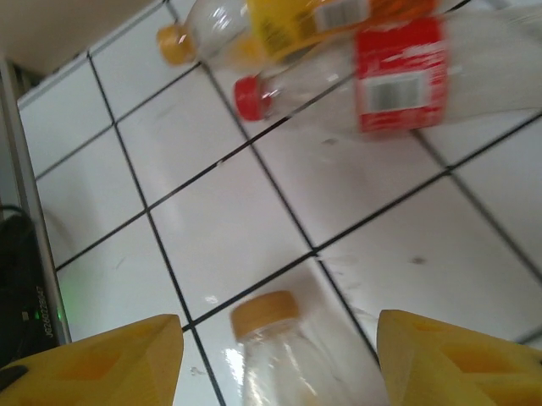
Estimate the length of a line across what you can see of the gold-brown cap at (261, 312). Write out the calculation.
Real size ~ 3.8 cm
Opposite edges: (232, 324), (295, 300)
Apparent size = sqrt((295 - 232)**2 + (324 - 300)**2) = 67 px
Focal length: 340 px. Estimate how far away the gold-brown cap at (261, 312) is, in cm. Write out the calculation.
Distance = focal length * real size / apparent size = 340 * 3.8 / 67 = 19.3 cm
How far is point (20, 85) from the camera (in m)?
0.39
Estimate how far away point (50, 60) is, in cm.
40.7
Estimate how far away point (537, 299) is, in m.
0.18
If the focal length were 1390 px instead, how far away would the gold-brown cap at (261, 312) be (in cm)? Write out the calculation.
Distance = focal length * real size / apparent size = 1390 * 3.8 / 67 = 78.8 cm
